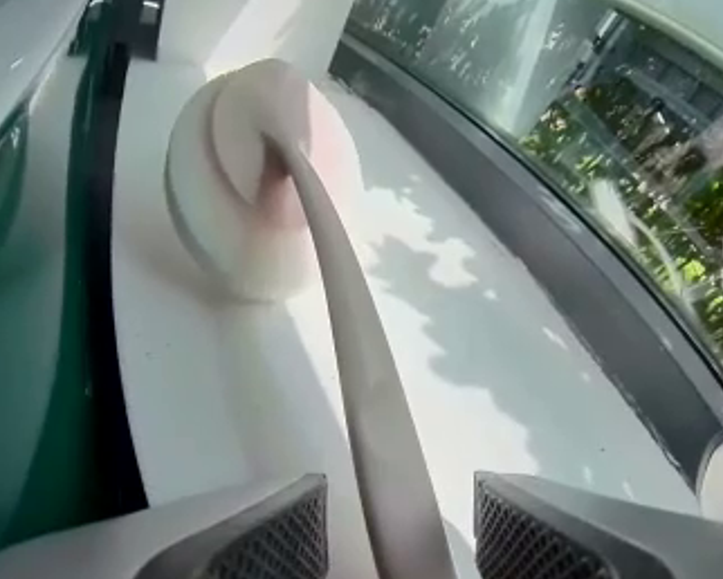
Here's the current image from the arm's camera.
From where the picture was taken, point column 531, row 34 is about 463 mm away.
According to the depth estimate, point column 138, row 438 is 101 mm from the camera.
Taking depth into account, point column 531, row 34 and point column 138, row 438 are 703 mm apart.
